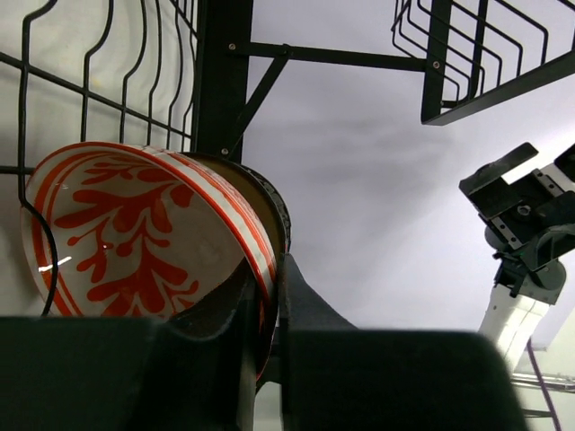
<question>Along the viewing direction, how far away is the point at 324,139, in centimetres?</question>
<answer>69.6 cm.</answer>
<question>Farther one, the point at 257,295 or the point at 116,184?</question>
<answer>The point at 116,184.</answer>
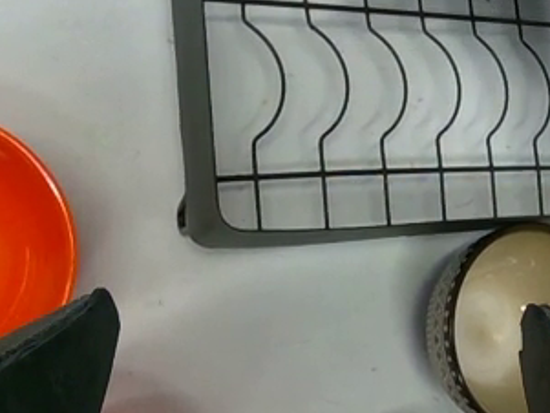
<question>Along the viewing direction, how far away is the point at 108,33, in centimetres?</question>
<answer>35.8 cm.</answer>
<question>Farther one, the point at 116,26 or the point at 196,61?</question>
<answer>The point at 116,26.</answer>
